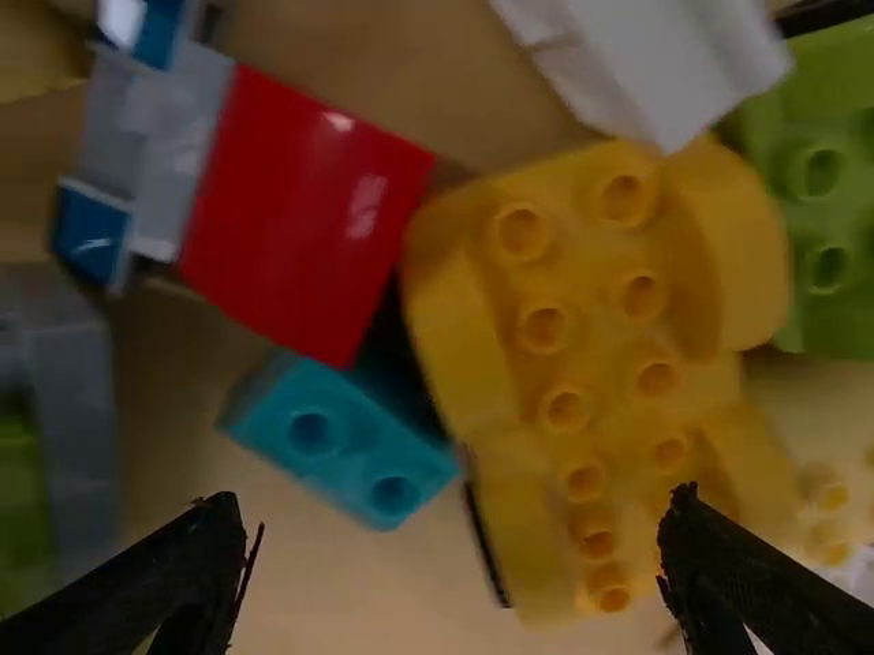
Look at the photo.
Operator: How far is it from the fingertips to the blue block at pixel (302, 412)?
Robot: The straight-line distance between the gripper tips and the blue block at pixel (302, 412) is 34 mm.
